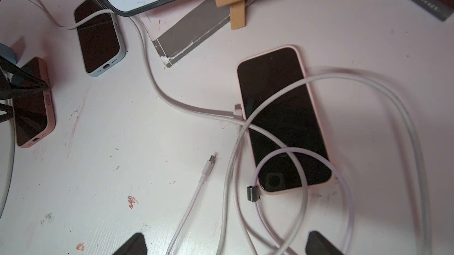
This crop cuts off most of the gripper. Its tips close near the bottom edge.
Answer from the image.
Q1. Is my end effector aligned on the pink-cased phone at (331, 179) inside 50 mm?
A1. No

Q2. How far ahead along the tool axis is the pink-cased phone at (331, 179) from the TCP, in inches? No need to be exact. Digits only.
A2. 3

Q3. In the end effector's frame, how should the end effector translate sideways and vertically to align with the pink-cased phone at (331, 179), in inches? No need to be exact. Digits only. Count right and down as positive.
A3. 4, 1

